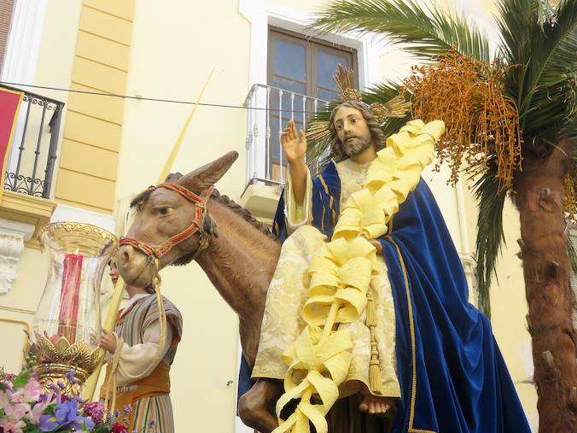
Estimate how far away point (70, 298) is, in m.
2.891
